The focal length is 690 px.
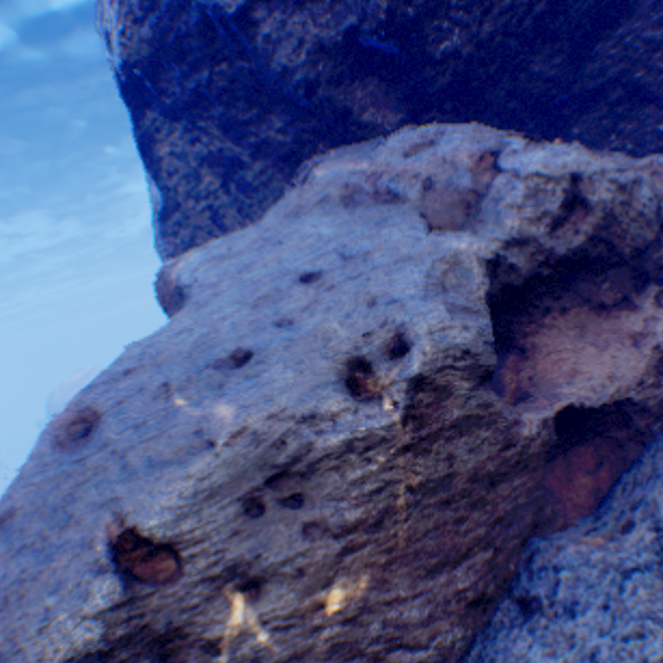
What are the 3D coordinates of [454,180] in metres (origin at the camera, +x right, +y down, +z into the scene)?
(0.61, -0.72, 3.36)

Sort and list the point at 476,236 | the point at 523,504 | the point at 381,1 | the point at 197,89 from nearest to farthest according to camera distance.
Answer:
the point at 523,504 → the point at 476,236 → the point at 381,1 → the point at 197,89

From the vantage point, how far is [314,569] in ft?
8.22

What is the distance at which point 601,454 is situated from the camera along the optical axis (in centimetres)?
328

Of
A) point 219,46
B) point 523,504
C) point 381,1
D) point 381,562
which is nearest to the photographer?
point 381,562

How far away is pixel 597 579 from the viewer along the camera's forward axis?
7.94 feet

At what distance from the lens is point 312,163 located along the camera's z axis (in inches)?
163

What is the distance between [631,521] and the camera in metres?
2.70

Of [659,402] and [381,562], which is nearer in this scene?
[381,562]

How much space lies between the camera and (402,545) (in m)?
2.56

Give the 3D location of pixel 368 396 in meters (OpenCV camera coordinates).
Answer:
(0.15, 0.25, 2.60)

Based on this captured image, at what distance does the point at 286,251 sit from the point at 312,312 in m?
0.59

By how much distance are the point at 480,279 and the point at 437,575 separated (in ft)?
4.00

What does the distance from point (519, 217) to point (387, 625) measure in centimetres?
181

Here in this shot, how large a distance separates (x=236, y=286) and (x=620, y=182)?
1.87m

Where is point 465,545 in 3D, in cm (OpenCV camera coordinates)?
(54, 86, 264)

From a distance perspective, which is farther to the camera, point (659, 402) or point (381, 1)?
point (381, 1)

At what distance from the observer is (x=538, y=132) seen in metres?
4.27

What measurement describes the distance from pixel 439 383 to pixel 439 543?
63cm

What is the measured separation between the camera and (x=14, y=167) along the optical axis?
2523 centimetres

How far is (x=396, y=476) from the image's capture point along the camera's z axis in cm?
255

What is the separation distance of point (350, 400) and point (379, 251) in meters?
0.80

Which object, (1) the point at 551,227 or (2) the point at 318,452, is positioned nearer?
(2) the point at 318,452
